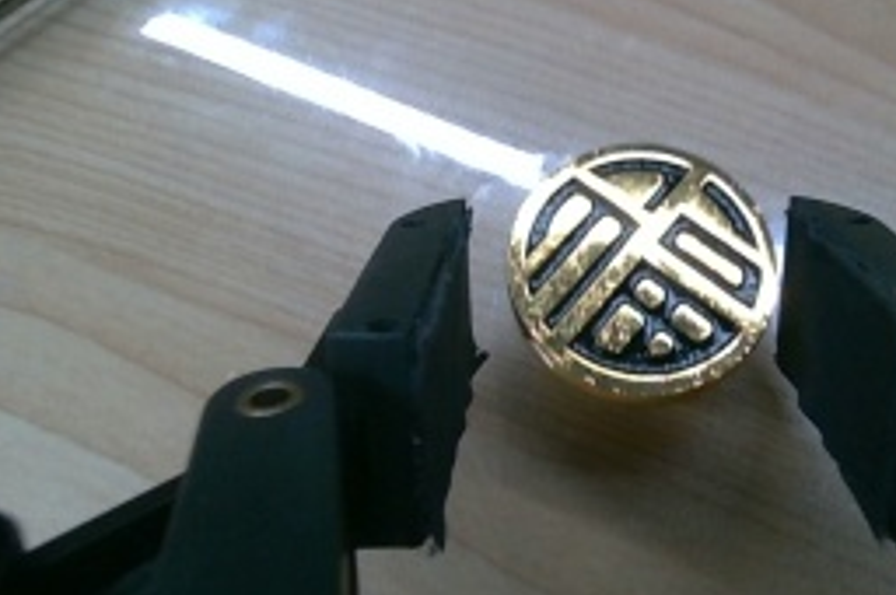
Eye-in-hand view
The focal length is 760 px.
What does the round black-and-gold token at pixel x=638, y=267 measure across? Roughly 3.0 cm
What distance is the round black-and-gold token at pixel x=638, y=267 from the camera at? Roughly 8.5 cm
